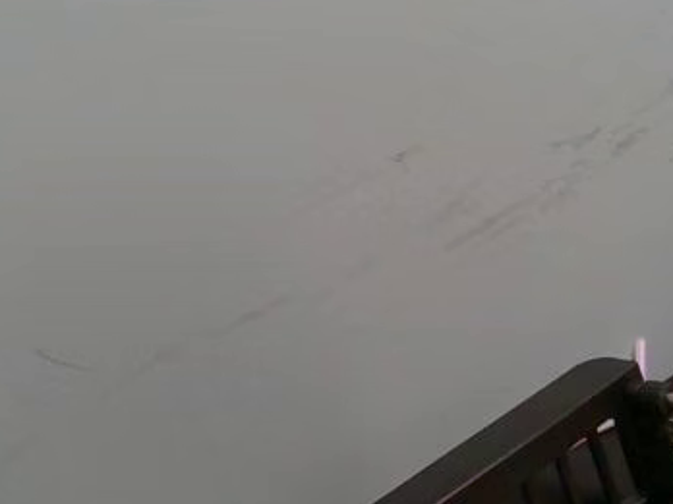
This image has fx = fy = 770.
the surface at (585, 429) range from camera: 16.2 inches
depth to the surface at (598, 170): 20.4 inches
farther from lens, the surface at (615, 203) or the surface at (182, 292): The surface at (615, 203)
range offset the surface at (583, 280) behind the surface at (209, 425): 4.3 inches
depth at the surface at (488, 114): 18.6 inches
Euclidean distance the surface at (209, 425) to the surface at (488, 114): 9.7 inches
